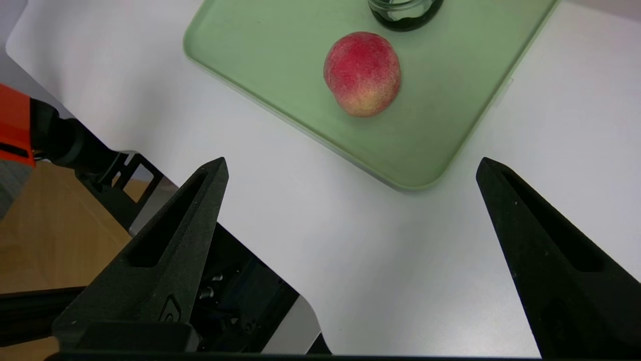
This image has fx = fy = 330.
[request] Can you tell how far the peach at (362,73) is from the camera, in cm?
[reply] 27.6cm
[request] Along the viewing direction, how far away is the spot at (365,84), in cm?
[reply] 28.0cm
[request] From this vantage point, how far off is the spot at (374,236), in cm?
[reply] 31.4cm
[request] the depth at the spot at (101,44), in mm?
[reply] 508mm
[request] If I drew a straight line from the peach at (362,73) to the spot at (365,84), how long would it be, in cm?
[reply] 1.0cm
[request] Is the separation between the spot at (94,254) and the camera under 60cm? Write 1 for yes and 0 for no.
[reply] 0
